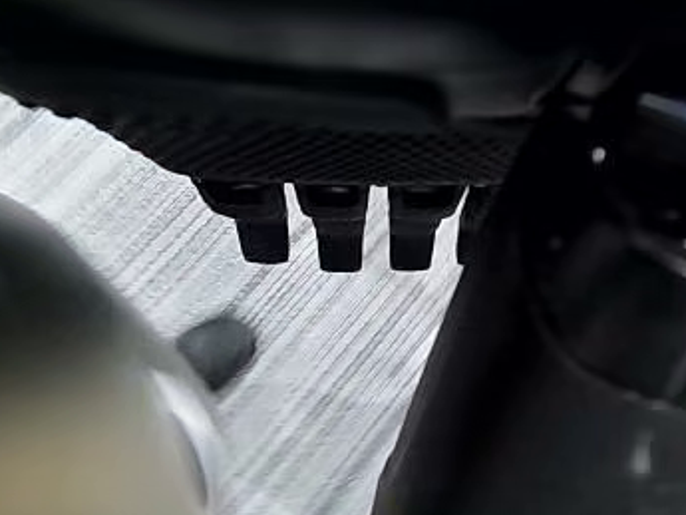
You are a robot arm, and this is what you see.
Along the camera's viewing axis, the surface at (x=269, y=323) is 634 millimeters out.
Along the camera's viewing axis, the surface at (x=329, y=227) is 156 millimeters out.
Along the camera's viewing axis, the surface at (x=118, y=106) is 68 millimeters out.
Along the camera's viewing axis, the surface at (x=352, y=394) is 615 millimeters out.
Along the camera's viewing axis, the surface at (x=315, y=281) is 654 millimeters out.
